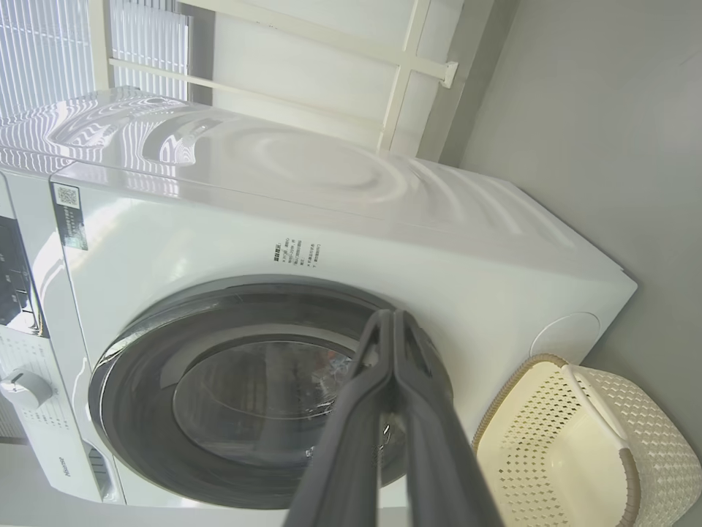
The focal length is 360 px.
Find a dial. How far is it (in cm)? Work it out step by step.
Location: (25, 388)
Endpoints: (10, 373), (42, 405)
Apparent span = √((42 - 10)² + (405 - 373)²) = 45 px
Physical span ≈ 5.3 cm
Distance from the camera = focal length · physical span / apparent span = 360 · 5.3 / 45 = 42.4 cm
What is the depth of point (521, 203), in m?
0.70
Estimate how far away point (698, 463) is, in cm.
39.2
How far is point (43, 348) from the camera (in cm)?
41.3
